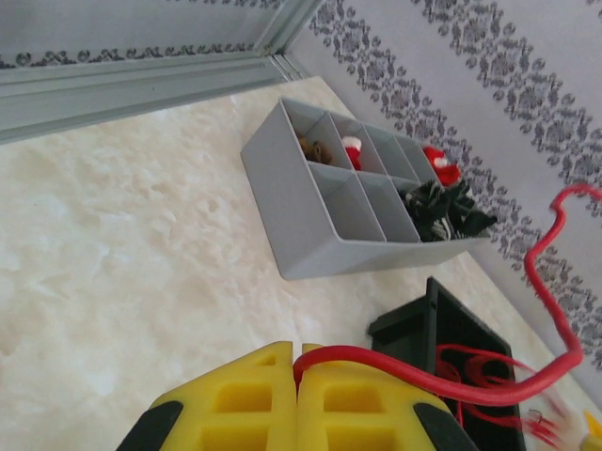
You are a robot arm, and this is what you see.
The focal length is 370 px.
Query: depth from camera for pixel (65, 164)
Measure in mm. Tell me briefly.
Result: The camera is 271 mm from pixel (65, 164).
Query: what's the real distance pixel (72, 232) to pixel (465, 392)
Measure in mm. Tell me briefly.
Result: The distance is about 256 mm.
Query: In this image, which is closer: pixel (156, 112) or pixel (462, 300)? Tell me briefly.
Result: Should be pixel (156, 112).
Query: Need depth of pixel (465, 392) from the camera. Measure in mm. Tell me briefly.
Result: I'd estimate 73 mm.
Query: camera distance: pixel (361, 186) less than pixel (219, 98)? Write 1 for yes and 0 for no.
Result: 1
